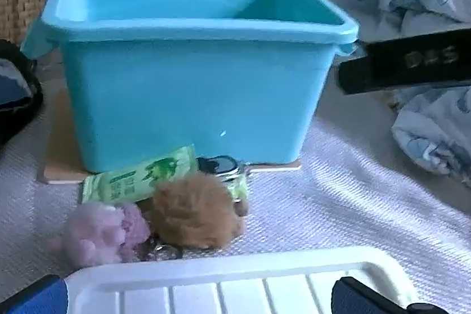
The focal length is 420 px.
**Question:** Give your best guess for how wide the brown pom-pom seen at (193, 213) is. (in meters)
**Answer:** ~0.064 m.

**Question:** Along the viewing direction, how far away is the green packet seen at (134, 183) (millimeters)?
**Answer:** ~347 mm.

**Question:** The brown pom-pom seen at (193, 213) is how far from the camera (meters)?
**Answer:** ~0.297 m.

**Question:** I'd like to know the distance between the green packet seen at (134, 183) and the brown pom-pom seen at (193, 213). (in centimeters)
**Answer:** ~7.4 cm.

